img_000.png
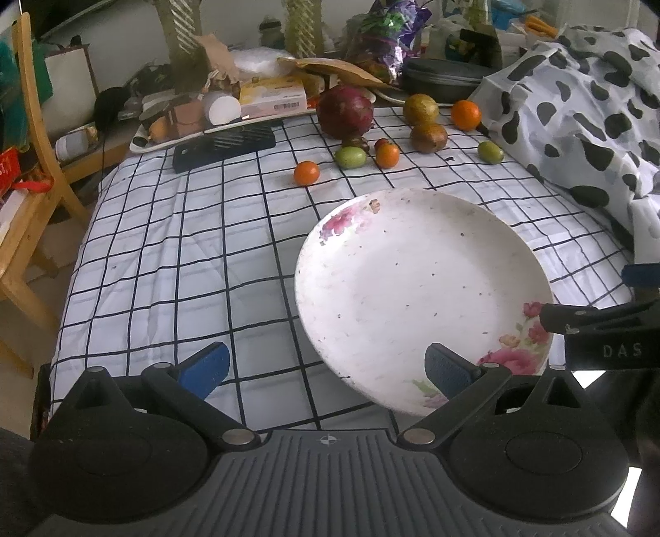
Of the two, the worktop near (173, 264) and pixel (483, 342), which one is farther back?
worktop near (173, 264)
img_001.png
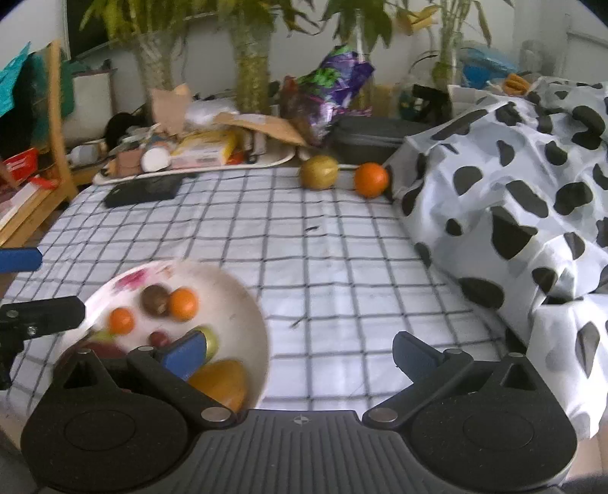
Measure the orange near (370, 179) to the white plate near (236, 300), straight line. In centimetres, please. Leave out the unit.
25.7
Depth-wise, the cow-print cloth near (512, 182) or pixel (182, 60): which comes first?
cow-print cloth near (512, 182)
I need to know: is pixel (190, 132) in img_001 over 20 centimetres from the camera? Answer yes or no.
yes
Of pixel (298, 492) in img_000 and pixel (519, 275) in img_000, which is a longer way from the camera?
pixel (519, 275) in img_000
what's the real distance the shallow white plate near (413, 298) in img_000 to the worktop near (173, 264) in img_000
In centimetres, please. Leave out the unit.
21.3
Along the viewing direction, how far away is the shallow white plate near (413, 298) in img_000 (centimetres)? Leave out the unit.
22.9
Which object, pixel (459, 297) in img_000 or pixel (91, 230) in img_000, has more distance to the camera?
pixel (91, 230) in img_000
